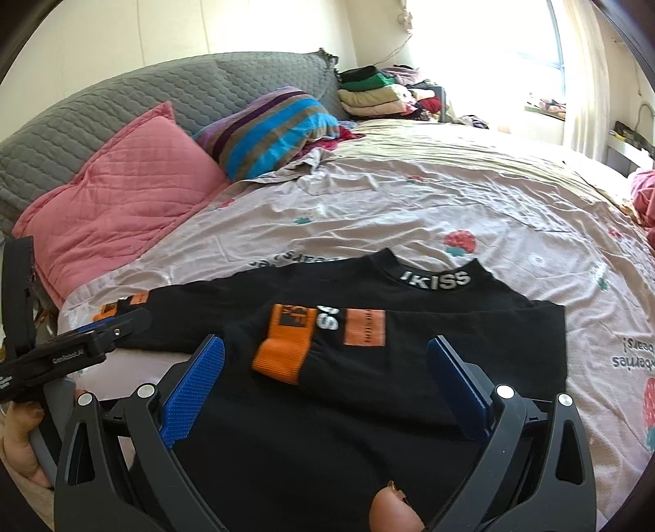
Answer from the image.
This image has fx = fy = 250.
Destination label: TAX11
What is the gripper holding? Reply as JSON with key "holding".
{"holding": null}
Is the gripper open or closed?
Open
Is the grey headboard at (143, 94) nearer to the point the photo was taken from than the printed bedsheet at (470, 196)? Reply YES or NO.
NO
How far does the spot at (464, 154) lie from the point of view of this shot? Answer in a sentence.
In camera coordinates, the spot at (464, 154) has a depth of 745 millimeters.
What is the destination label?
TAX11
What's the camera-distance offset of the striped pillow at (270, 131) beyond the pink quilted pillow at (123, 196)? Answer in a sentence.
Relative to the pink quilted pillow at (123, 196), the striped pillow at (270, 131) is further back by 221 millimeters.
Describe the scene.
A black long-sleeved top with orange cuff details is laid on a bed with a pale printed sheet. Pillows rest against a padded headboard, and a stack of folded clothes sits near the far side by a bright window. Dark gripper jaws with blue pads reach in from the bottom of the view.
